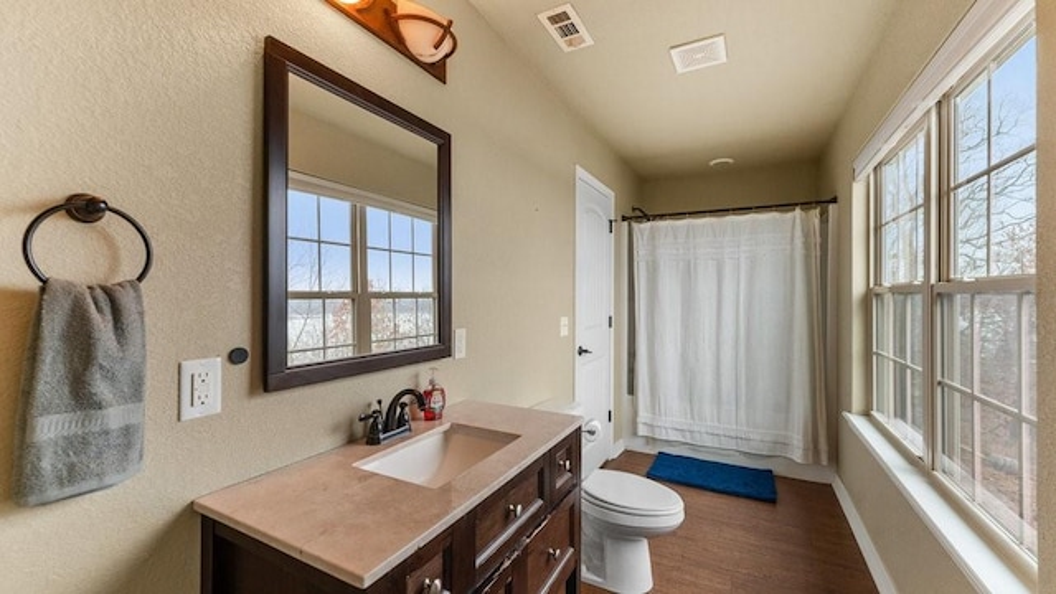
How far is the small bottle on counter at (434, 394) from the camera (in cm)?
150.8
